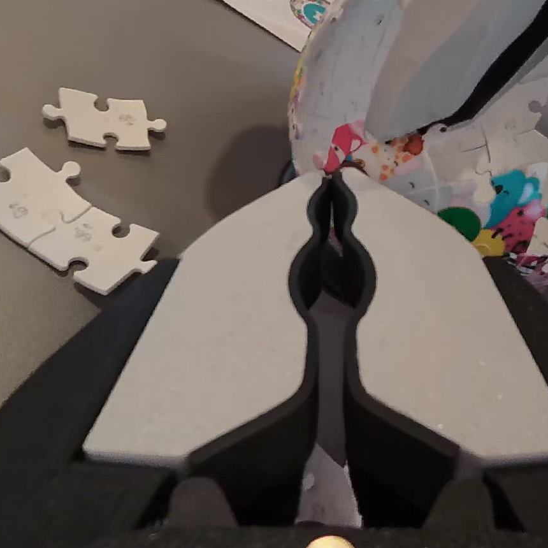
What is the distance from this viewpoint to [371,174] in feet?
0.44

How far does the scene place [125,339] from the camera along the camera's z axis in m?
0.08

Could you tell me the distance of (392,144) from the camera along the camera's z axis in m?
0.13

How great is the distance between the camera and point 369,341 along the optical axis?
0.08 metres

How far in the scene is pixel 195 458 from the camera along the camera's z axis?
0.222 feet

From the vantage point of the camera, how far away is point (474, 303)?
83 mm

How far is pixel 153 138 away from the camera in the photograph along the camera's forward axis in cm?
20.7

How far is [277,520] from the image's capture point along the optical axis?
0.16m
